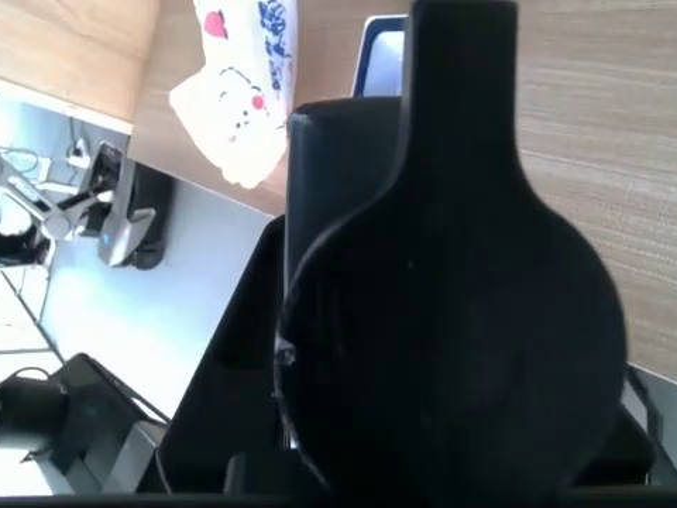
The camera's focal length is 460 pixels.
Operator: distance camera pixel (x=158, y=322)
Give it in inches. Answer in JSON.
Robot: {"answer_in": 78.6}
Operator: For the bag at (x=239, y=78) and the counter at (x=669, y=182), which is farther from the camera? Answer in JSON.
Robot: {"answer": "bag"}
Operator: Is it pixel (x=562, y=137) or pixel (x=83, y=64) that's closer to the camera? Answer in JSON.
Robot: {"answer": "pixel (x=562, y=137)"}
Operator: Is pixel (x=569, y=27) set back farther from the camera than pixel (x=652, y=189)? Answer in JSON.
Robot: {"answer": true}
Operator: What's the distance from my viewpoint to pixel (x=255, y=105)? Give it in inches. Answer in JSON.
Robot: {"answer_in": 19.1}
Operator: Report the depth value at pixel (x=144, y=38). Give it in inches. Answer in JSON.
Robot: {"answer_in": 32.2}
